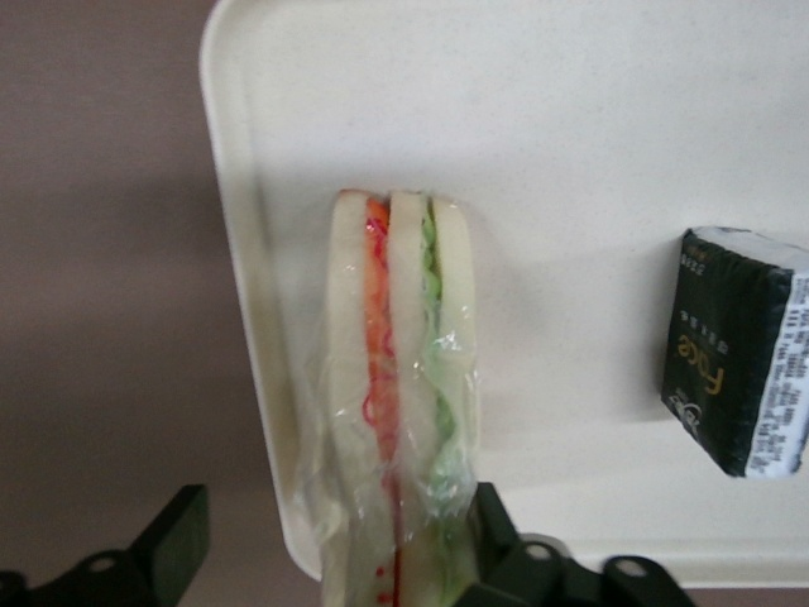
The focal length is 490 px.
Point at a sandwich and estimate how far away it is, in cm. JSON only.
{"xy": [402, 392], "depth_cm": 14.2}
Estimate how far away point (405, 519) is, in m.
0.136
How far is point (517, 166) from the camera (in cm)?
18.3
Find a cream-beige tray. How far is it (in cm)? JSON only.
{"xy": [607, 152], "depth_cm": 18.0}
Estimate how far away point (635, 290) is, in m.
0.197
